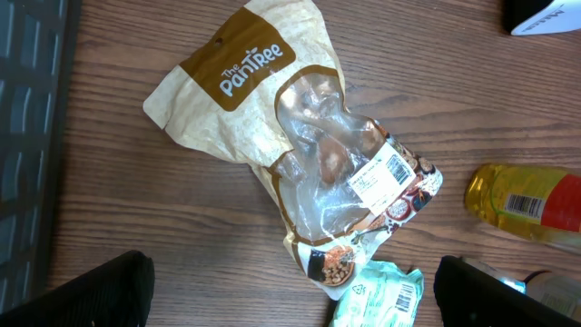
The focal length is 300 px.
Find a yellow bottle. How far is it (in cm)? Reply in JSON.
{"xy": [523, 198], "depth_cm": 23.4}
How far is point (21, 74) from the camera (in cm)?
15.3
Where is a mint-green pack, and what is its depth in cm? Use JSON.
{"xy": [379, 301], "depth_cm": 26.0}
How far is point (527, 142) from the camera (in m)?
0.299
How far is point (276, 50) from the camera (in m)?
0.211
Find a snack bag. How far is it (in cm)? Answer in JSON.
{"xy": [247, 104], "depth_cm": 20.1}
